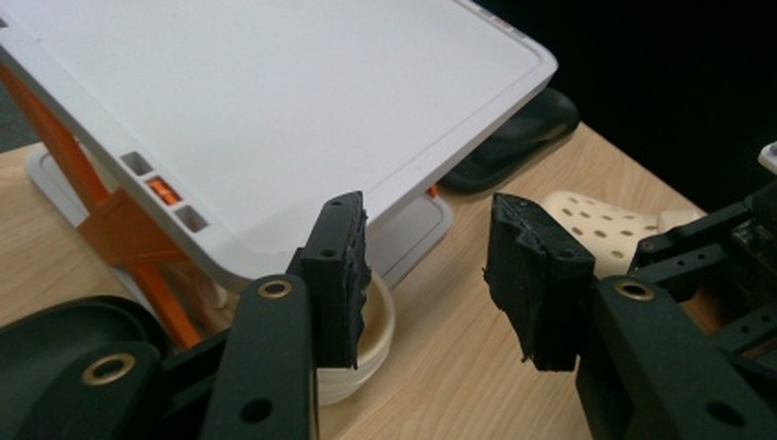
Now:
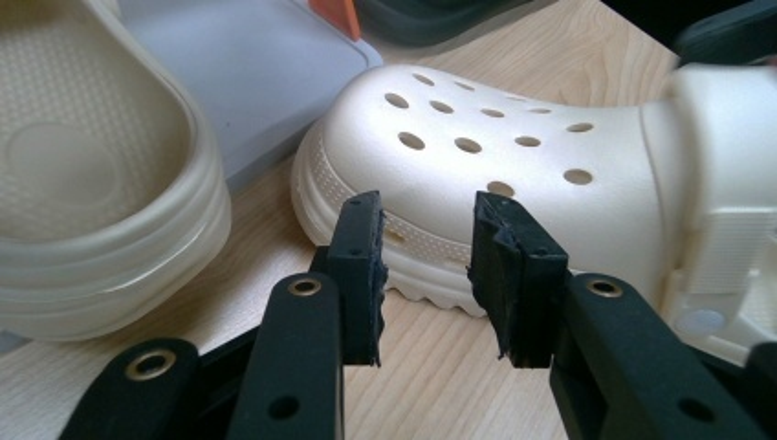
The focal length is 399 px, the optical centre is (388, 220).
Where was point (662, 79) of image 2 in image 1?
[650, 203]
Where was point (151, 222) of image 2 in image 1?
[378, 350]
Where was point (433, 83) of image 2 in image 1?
hidden
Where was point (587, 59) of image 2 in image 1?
[591, 192]
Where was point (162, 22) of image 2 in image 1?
hidden
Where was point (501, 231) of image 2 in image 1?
on the gripper
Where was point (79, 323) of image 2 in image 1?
[333, 397]
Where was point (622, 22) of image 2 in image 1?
[618, 156]
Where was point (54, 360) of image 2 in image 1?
hidden
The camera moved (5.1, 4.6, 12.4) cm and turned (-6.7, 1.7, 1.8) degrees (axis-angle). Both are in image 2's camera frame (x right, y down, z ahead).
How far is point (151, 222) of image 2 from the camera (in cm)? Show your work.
Match in image 1: (378, 350)
Lens distortion: small
Corrected for the turn = (378, 350) rotated by (6.7, -1.7, -1.8) degrees = (370, 301)
Disparity in x = 370 - 151 = 219 px
Pixels from centre = 370 - 388 = -18 px
Depth = (focal length × move right - pixels from centre × move ahead) / disparity = (399 × 5.1 - (-18) × 12.4) / 219 = (2034.9 - (-223.2)) / 219 = 2258.1 / 219 = 10.3 cm
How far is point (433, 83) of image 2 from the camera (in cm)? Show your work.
Match in image 1: hidden, so can't triangulate
Depth ≈ 16.6 cm
